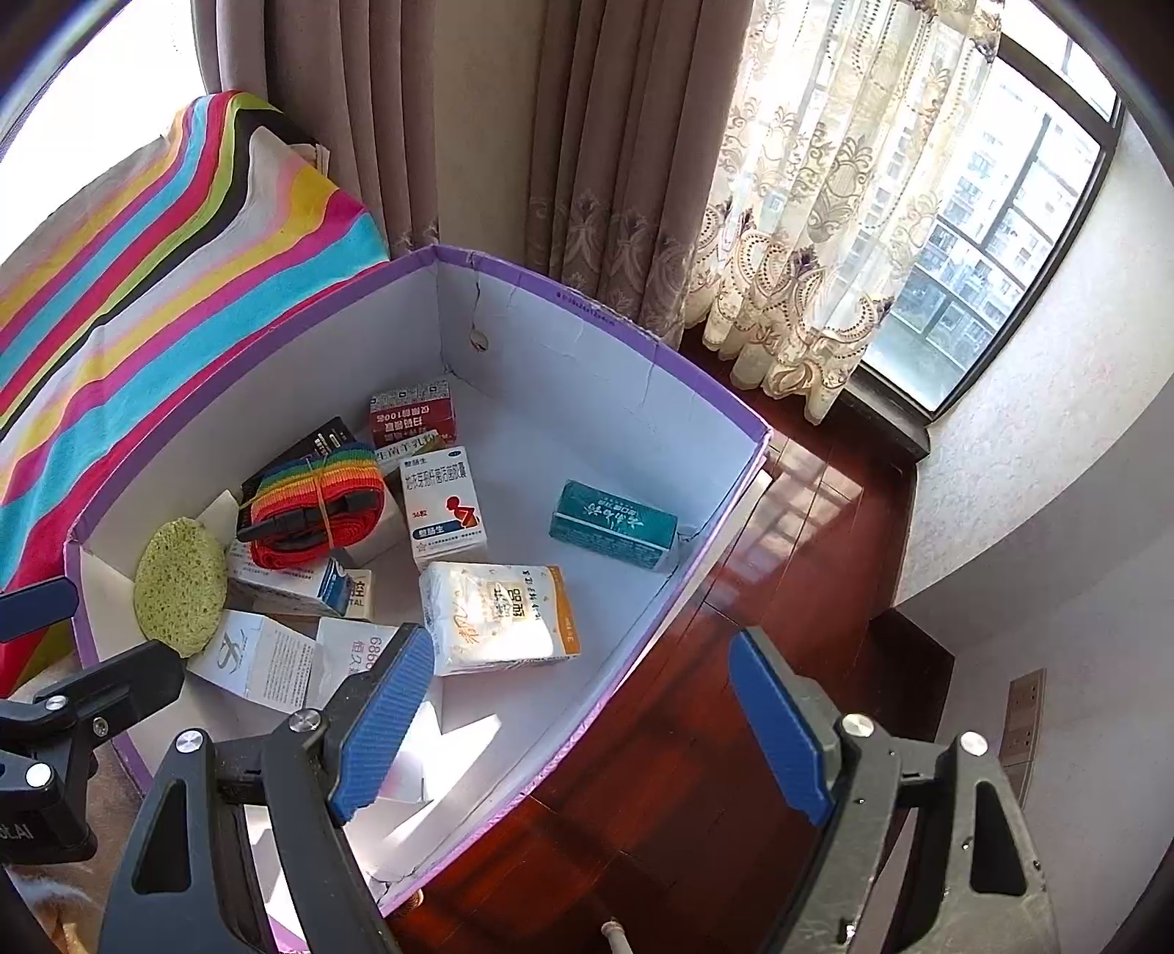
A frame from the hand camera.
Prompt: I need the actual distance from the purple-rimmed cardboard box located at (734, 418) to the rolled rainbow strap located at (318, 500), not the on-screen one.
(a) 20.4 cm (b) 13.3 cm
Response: a

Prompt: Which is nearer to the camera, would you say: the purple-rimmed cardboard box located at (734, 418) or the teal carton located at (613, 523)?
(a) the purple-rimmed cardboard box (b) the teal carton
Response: a

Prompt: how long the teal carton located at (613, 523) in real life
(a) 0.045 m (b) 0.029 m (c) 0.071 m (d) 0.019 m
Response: c

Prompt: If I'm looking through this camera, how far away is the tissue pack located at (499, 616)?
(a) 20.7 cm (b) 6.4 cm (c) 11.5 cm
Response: a

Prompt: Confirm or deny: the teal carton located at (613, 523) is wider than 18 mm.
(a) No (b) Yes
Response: b

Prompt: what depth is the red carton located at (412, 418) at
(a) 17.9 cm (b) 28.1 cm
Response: b

